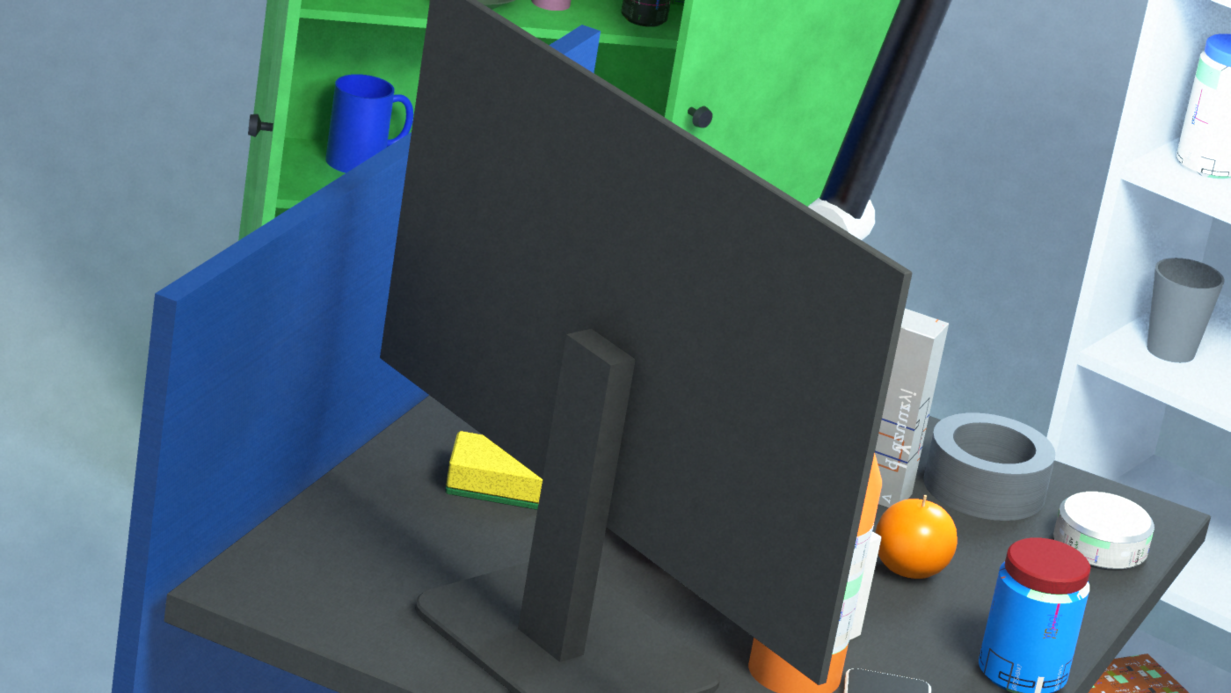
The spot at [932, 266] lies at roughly 18.6ft from the camera.
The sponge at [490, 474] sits 10.6ft from the camera.
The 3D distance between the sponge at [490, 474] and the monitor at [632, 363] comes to 1.2ft.
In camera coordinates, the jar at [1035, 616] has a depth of 10.0ft.
